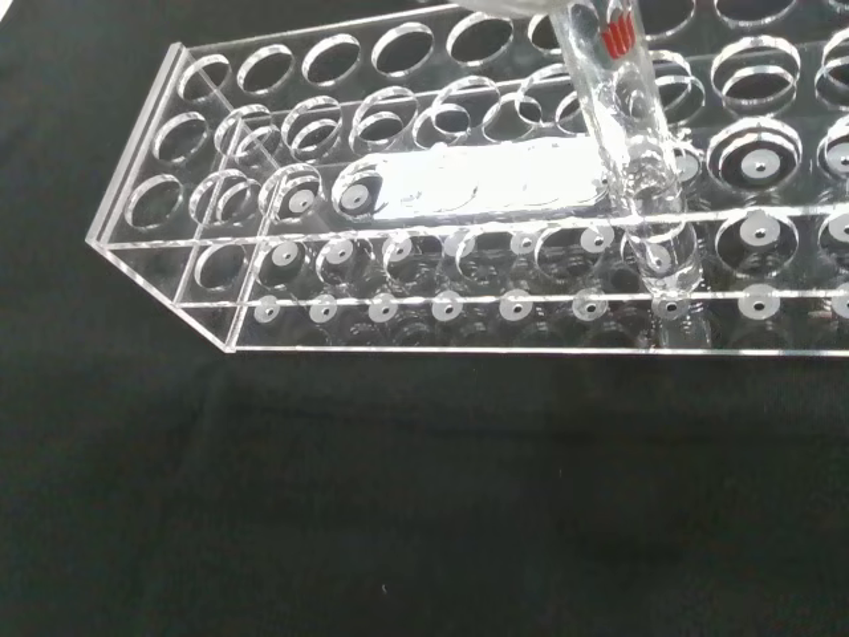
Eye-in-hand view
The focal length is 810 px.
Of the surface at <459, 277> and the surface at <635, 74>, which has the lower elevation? It's the surface at <459, 277>.
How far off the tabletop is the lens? The camera is at 22.3 centimetres.
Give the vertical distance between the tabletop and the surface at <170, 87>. Its height is 7.1 centimetres.
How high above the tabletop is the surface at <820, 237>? Its height is 3.4 centimetres.
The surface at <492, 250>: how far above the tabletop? Its height is 2.6 centimetres.
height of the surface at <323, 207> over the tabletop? It's 5.1 centimetres up.
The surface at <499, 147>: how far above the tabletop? It's 6.1 centimetres up.
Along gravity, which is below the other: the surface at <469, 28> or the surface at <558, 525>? The surface at <558, 525> is lower.
